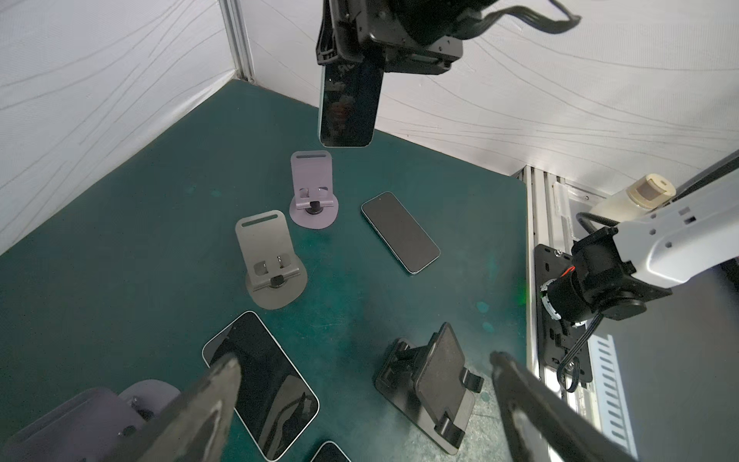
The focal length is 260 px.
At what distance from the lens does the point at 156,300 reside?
1.122 feet

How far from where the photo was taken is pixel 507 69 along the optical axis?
47.8 cm

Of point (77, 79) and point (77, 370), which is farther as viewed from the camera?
point (77, 79)

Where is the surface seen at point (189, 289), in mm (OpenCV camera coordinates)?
(-240, 86, 355)

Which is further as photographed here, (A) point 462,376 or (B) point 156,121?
(B) point 156,121

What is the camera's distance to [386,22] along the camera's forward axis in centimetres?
17.7

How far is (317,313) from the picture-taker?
36.1 cm

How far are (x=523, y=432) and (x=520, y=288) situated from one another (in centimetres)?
40.1

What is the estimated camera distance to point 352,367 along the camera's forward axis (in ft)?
1.087

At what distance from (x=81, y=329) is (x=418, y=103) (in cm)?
65.4

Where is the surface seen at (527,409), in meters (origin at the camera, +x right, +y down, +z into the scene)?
(0.049, 0.053, 0.078)

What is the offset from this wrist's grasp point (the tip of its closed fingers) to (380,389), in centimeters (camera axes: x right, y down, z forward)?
(1.9, 14.1, 22.3)

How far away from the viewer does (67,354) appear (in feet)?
0.979

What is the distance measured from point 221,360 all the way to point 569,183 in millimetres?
717

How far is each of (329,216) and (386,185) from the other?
0.437ft

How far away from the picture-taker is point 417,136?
0.641 meters

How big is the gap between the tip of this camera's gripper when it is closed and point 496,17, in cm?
20.5

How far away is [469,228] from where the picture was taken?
477mm

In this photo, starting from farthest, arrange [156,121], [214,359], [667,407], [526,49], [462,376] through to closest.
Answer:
[156,121]
[526,49]
[667,407]
[214,359]
[462,376]

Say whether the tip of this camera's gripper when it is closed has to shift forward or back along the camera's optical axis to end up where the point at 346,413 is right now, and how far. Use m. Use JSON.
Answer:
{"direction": "forward", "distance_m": 0.210}

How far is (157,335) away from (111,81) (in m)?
0.387

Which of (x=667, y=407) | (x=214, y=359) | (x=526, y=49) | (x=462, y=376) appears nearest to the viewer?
(x=462, y=376)

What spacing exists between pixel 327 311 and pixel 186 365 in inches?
6.85

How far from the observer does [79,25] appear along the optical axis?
35.8 centimetres

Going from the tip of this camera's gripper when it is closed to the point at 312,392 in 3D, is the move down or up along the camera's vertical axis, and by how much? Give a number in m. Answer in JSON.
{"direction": "down", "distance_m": 0.140}

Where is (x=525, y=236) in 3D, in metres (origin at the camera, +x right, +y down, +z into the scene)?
(0.301, 0.024, 0.485)

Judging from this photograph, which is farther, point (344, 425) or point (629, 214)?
point (629, 214)
